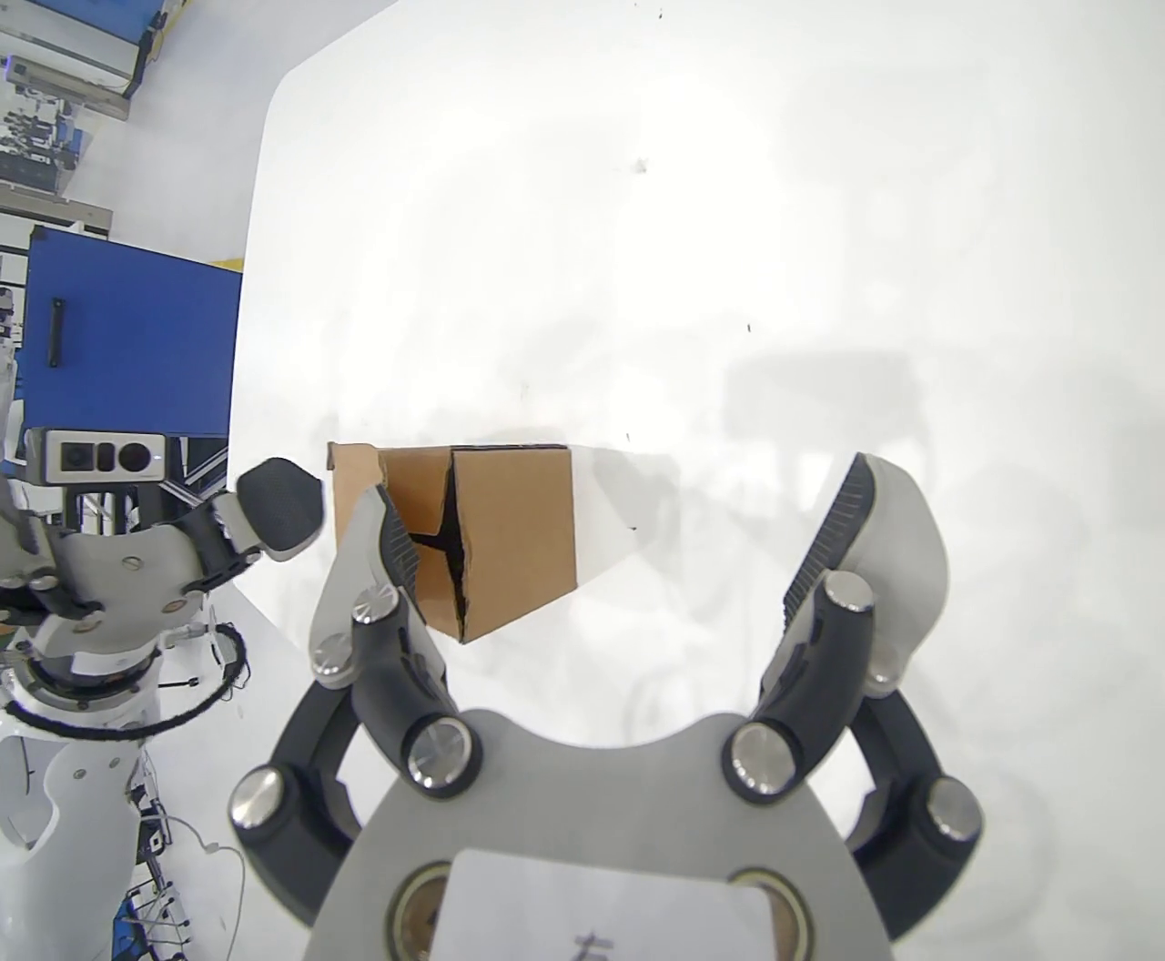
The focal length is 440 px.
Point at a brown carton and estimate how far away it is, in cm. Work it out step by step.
Location: (487, 519)
Edge pixels: (450, 635), (453, 447)
Size in the image = √((453 - 450)² + (635 - 447)²) = 188 px
Actual size ≈ 7.9 cm
Distance = focal length · actual size / size in the image = 440 · 7.9 / 188 = 18.5 cm
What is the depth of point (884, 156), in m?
0.166
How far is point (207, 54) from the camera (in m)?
2.579
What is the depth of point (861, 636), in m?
0.071
